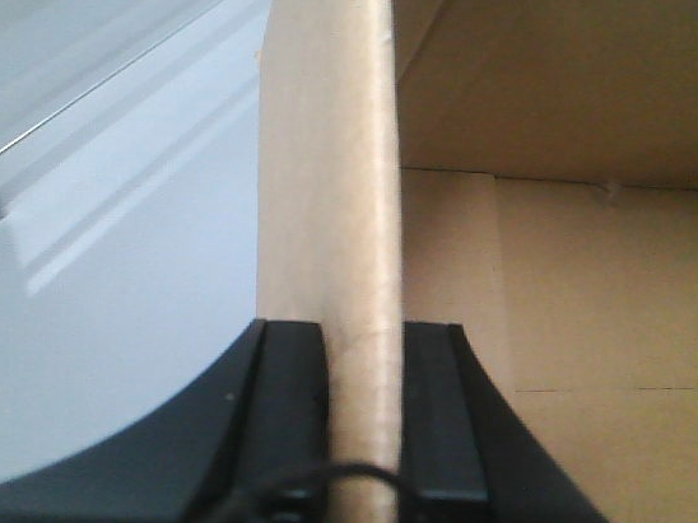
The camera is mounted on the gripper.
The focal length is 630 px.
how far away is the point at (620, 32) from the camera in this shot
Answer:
The depth of the point at (620, 32) is 25.0 centimetres.
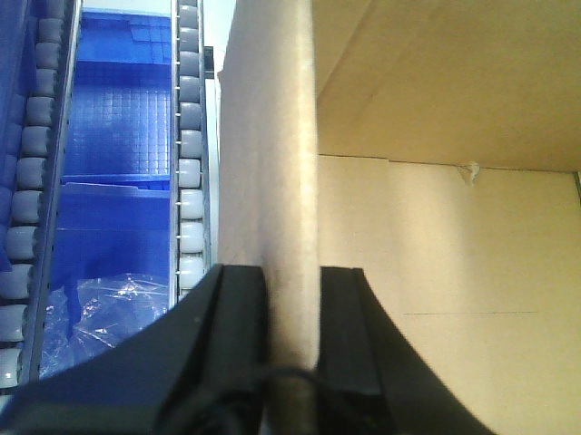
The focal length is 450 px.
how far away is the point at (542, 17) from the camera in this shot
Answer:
The depth of the point at (542, 17) is 23.0 centimetres.
